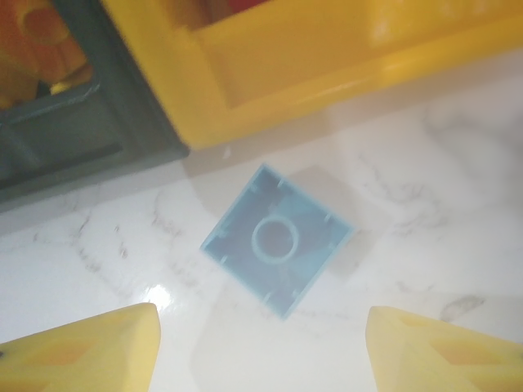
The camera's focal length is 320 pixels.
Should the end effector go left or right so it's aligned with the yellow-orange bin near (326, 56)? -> right
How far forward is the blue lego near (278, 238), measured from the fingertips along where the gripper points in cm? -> 1.2 centimetres
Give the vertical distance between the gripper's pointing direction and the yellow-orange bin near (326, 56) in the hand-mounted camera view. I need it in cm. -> 7.1 centimetres up
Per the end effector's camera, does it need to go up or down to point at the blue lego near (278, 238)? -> up
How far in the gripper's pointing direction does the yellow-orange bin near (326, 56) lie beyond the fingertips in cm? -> 1.4 centimetres
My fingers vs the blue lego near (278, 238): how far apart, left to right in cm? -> 0.4 centimetres right
